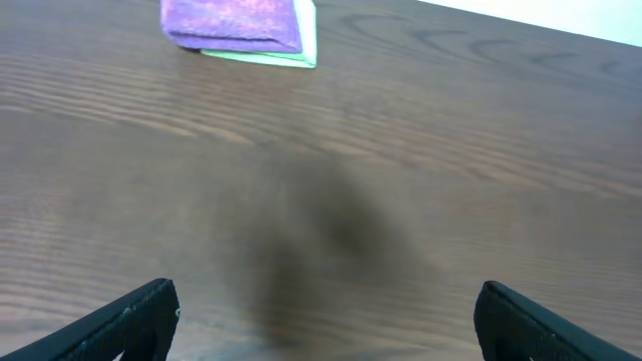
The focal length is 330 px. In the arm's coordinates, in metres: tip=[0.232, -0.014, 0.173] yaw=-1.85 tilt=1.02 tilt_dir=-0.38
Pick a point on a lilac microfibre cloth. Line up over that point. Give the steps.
Lilac microfibre cloth: pixel (237, 25)
Going straight down, the gripper lands at: (279, 349)
Error right in the image ≈ -0.075 m
Error up in the image ≈ 0.307 m
Image right, in the arm's axes = (cos(yaw), sin(yaw)) = (cos(-1.85), sin(-1.85)) = (-0.276, -0.961)
Image up, in the arm's axes = (-sin(yaw), cos(yaw)) = (0.961, -0.276)
Move = error right × image right + error up × image up = -0.075 × (-0.276, -0.961) + 0.307 × (0.961, -0.276) = (0.316, -0.013) m
Target = tip + move = (0.232, -0.014) + (0.316, -0.013) = (0.548, -0.027) m
Length of the move = √(0.316² + (-0.013)²) = 0.316 m
Lined up before the move (within 0.02 m)? 0.316 ≥ 0.02, so no
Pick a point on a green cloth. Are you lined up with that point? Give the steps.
Green cloth: pixel (302, 60)
Going straight down, the gripper lands at: (279, 349)
Error right in the image ≈ 0.002 m
Error up in the image ≈ 0.316 m
Image right, in the arm's axes = (cos(yaw), sin(yaw)) = (cos(-1.85), sin(-1.85)) = (-0.276, -0.961)
Image up, in the arm's axes = (-sin(yaw), cos(yaw)) = (0.961, -0.276)
Move = error right × image right + error up × image up = 0.002 × (-0.276, -0.961) + 0.316 × (0.961, -0.276) = (0.303, -0.089) m
Target = tip + move = (0.232, -0.014) + (0.303, -0.089) = (0.535, -0.103) m
Length of the move = √(0.303² + (-0.089)²) = 0.316 m
Lined up (within 0.02 m)? 0.316 ≥ 0.02, so no
